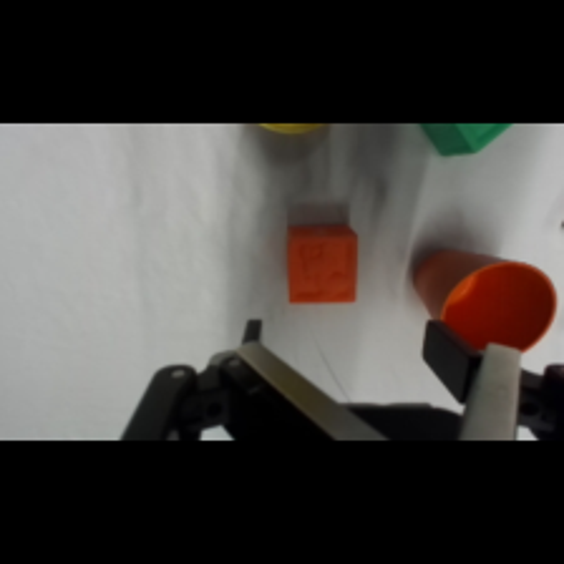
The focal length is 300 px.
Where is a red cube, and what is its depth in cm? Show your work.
Location: (323, 265)
Edge pixels: (288, 264), (356, 264)
Size in pixels = 356 - 288 = 68 px
Real size ≈ 5.4 cm
Distance from the camera = focal length * real size / size in pixels = 300 * 5.4 / 68 = 23.8 cm
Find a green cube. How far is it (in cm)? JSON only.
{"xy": [464, 137], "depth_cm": 21.0}
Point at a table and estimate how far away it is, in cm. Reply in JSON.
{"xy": [127, 253], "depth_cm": 29.8}
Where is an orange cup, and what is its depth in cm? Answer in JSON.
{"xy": [494, 300], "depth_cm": 26.7}
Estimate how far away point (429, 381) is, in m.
0.336
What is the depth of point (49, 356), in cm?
34.1
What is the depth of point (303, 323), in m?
0.317
